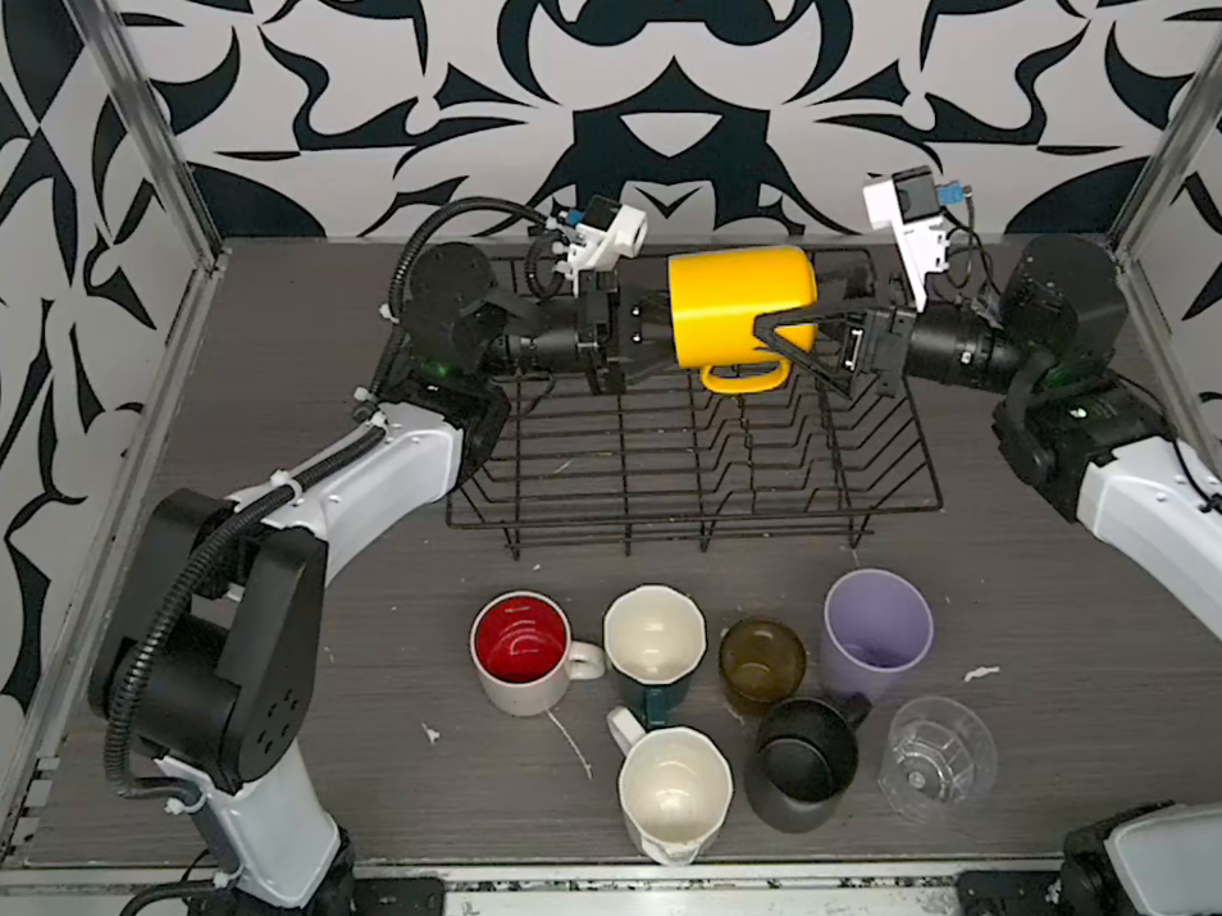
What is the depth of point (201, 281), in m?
1.269
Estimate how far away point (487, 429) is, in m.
0.693
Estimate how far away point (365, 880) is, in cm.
77.4
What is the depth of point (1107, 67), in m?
1.095
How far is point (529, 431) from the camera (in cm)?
103.3
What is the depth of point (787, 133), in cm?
115.7
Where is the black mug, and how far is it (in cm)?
(798, 771), 82.9 cm
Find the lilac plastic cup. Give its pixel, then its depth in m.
(876, 619), 0.814 m
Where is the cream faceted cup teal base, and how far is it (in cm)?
(656, 642), 87.8 cm
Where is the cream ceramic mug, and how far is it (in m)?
(675, 784), 0.811 m
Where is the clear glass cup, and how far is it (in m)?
(940, 756), 0.832 m
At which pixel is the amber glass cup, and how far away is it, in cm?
(762, 665), 87.6 cm
